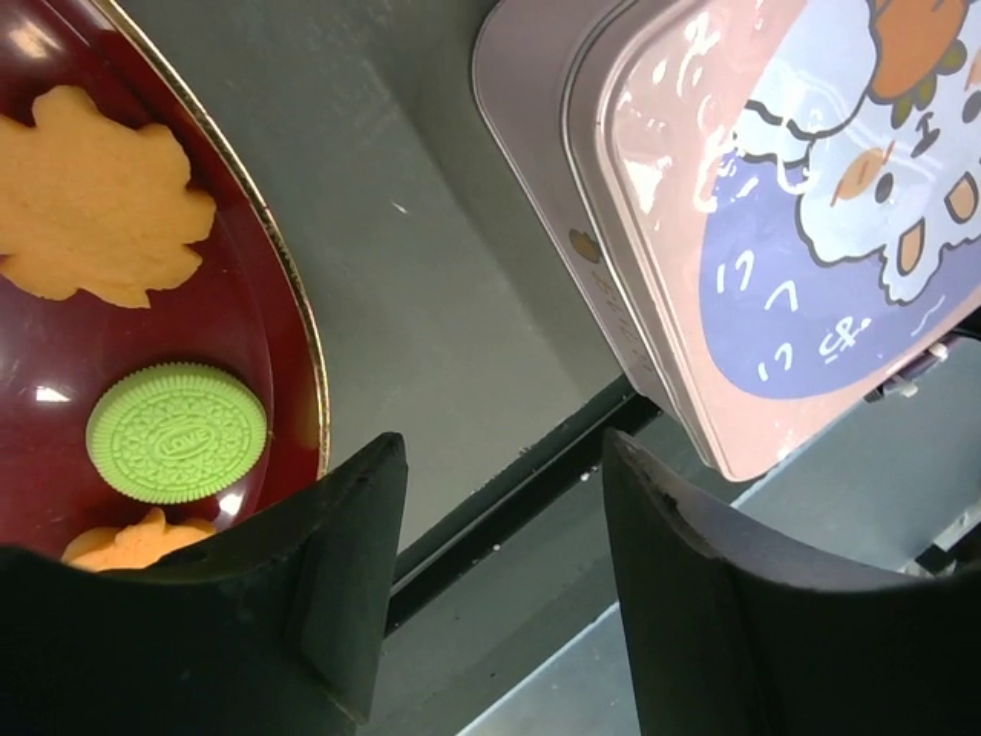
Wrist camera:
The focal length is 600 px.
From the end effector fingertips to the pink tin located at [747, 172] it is 4 in.
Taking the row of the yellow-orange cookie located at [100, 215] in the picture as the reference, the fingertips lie below it.
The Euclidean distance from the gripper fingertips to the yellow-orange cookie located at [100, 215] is 4 in.
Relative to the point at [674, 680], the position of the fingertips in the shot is higher.
